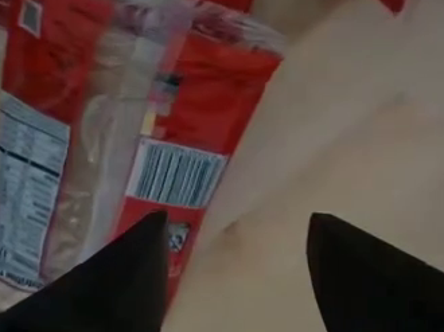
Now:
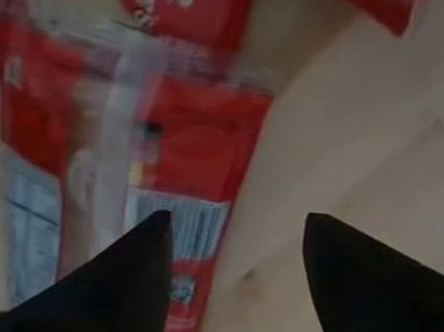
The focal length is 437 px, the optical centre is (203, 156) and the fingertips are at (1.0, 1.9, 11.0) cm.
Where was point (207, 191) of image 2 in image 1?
[212, 144]
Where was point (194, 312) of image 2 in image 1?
[181, 260]
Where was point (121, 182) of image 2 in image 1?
[134, 131]
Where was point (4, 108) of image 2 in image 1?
[11, 54]
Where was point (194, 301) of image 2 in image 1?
[183, 250]
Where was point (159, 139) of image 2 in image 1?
[176, 91]
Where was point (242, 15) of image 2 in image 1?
out of view
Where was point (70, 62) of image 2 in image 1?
[97, 12]
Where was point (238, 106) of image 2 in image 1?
[251, 66]
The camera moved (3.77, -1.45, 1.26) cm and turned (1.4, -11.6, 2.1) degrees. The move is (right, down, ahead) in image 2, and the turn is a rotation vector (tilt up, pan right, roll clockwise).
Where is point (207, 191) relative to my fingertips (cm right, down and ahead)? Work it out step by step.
In image 1: (212, 144)
Lens distortion: small
Corrected for the turn = (212, 144) rotated by (-1.4, 11.6, -2.1) degrees = (302, 153)
Parallax in x = 302 - 207 = 95 px
Pixels from centre = 302 - 203 = 99 px
Depth = (focal length * move right - pixels from centre * move ahead) / parallax = (437 * 3.77 - 99 * 1.26) / 95 = (1647.49 - 124.74) / 95 = 1522.75 / 95 = 16.0 cm
Right of the camera = (x - centre x) * depth / focal length = (207 - 203) * 16.0 / 437 = 0.1 cm
Down from the camera = (y - centre y) * depth / focal length = (191 - 156) * 16.0 / 437 = 1.3 cm
From the fingertips = (right, down, depth) - fingertips = (0.1, 1.3, 16.0) - (1.0, 1.9, 11.0) = (-0.9, -0.6, 5.0) cm
Between the fingers? no
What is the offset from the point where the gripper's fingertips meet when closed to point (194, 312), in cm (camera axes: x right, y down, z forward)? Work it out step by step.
In image 1: (181, 260)
Lens distortion: small
Corrected for the turn = (181, 260) rotated by (-1.4, 11.6, -2.1) degrees = (274, 272)
Parallax in x = 274 - 194 = 80 px
Pixels from centre = 274 - 203 = 71 px
Depth = (focal length * move right - pixels from centre * move ahead) / parallax = (437 * 3.77 - 71 * 1.26) / 80 = (1647.49 - 89.46) / 80 = 1558.03 / 80 = 19.5 cm
Right of the camera = (x - centre x) * depth / focal length = (194 - 203) * 19.5 / 437 = -0.4 cm
Down from the camera = (y - centre y) * depth / focal length = (312 - 156) * 19.5 / 437 = 7.0 cm
From the fingertips = (right, down, depth) - fingertips = (-0.4, 7.0, 19.5) - (1.0, 1.9, 11.0) = (-1.4, 5.1, 8.5) cm
Between the fingers? no
